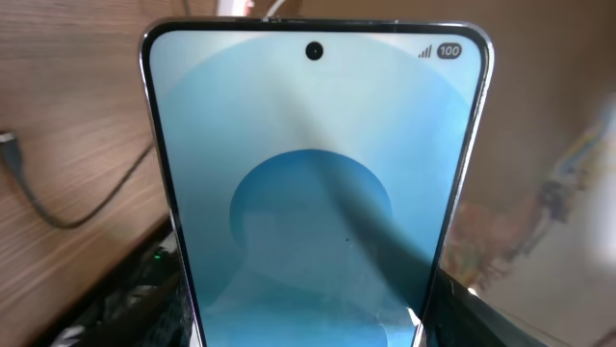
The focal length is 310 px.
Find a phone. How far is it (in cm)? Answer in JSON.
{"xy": [315, 112], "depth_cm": 7.0}
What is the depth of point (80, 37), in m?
0.243
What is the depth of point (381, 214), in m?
0.081
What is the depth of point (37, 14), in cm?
20.7
